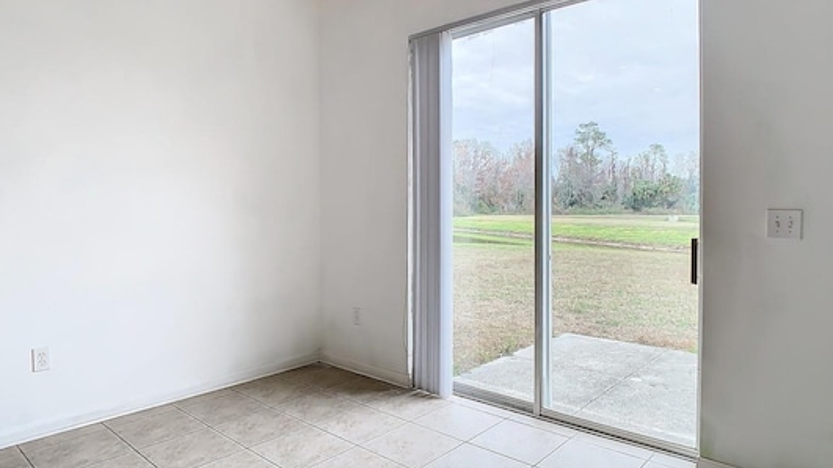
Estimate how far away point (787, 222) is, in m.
2.137
